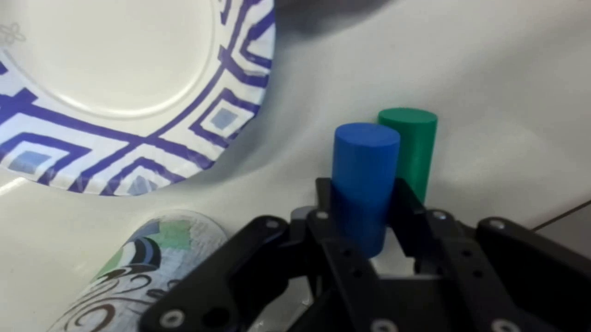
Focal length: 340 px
the green block seen at [419, 138] camera range (centimetres) = 16.5
the blue block seen at [364, 161] camera range (centimetres) = 14.6
the bowl seen at [129, 55] camera range (centimetres) = 16.3
the spot at pixel [502, 74] camera range (centimetres) = 18.1
the spot at pixel [101, 136] camera range (centimetres) = 16.4
the spot at pixel [258, 156] camera range (centimetres) = 19.3
farthest of the spot at pixel [132, 308] and the spot at pixel [274, 78] = spot at pixel [274, 78]
distance from camera to the spot at pixel [99, 105] (centimetres) = 17.1
